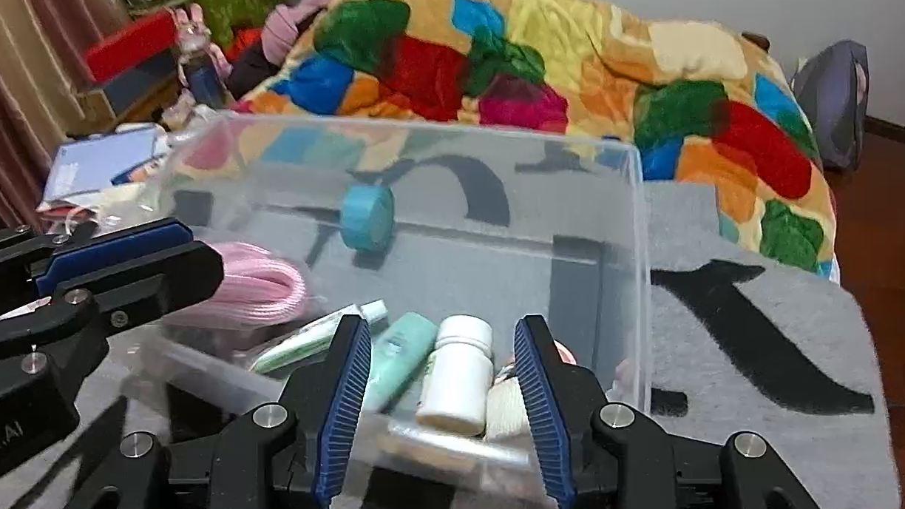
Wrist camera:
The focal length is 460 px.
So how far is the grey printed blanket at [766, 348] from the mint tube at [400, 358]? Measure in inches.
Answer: ~7.6 in.
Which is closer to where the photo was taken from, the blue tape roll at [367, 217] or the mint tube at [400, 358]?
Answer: The mint tube.
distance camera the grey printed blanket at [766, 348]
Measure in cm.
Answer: ~19.1 cm.
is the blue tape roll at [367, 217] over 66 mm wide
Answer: Nope.
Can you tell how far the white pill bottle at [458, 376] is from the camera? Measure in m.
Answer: ~0.178 m.
